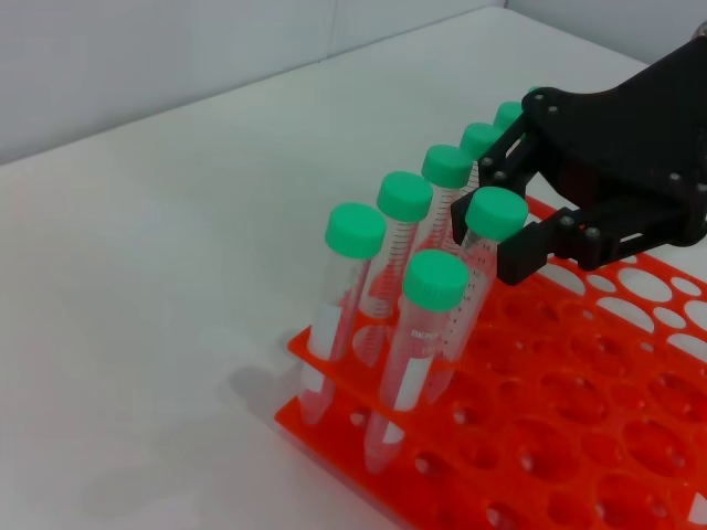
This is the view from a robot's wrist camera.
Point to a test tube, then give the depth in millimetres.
(477, 256), 256 millimeters
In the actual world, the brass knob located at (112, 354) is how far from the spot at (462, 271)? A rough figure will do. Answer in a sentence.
I don't see the brass knob anywhere in the frame.
